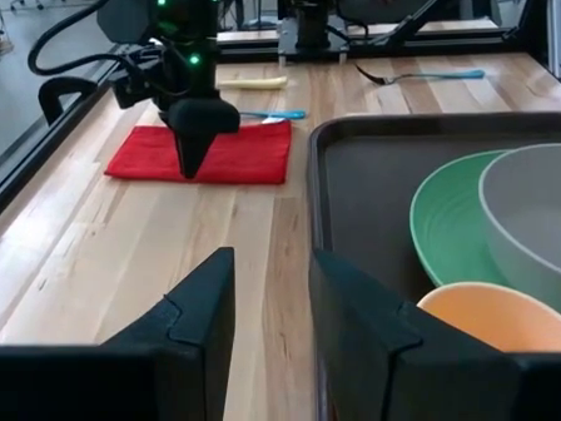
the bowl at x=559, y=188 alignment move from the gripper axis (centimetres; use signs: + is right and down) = [+27.4, +5.9]
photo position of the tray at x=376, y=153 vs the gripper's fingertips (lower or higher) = higher
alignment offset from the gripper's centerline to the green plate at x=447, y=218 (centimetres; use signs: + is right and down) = [+18.1, +9.0]
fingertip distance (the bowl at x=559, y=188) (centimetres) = 37.3
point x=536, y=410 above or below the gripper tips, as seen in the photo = below
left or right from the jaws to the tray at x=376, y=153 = right
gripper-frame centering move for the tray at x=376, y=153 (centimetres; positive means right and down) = [+15.5, +6.2]
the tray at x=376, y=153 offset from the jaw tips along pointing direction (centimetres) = 39.1
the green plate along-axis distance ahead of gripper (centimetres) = 25.1
